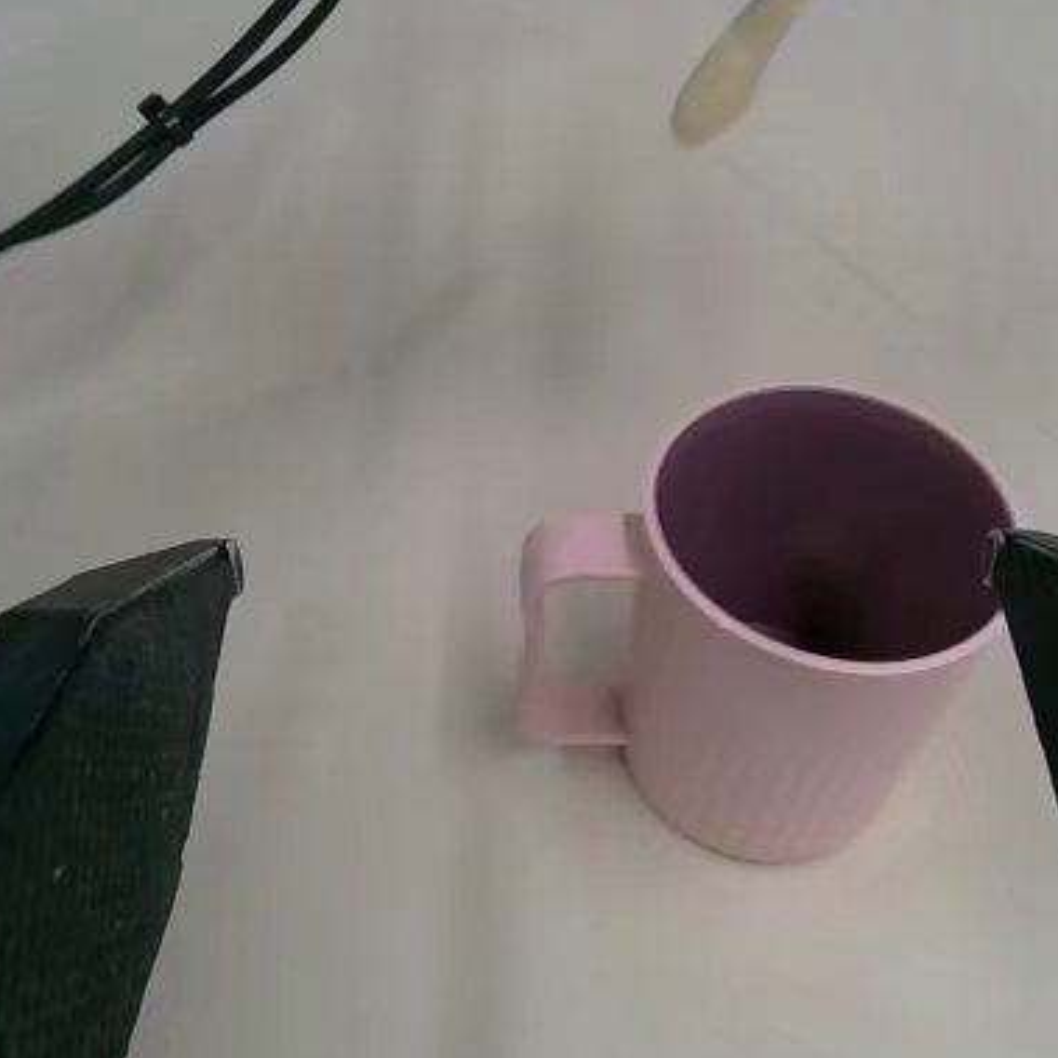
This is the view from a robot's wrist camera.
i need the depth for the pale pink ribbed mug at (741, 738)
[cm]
23.3 centimeters.
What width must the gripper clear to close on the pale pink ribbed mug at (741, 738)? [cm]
7.4 centimeters.
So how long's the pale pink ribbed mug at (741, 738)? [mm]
111 millimeters.
